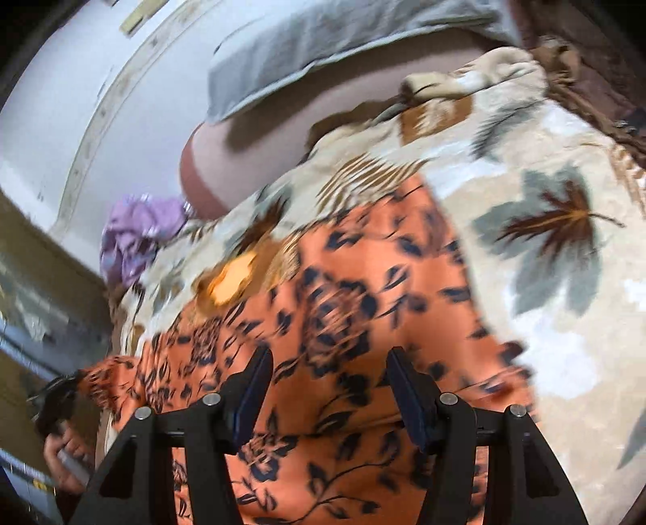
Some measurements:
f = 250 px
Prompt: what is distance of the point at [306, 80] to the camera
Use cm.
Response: 31.7 cm

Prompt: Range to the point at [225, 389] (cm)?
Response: 8.1 cm

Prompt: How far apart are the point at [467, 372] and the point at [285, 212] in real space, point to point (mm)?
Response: 312 mm

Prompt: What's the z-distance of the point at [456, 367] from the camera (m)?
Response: 0.125 m

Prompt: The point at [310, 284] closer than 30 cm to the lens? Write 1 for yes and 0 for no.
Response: 1

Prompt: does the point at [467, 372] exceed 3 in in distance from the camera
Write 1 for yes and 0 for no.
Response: 1

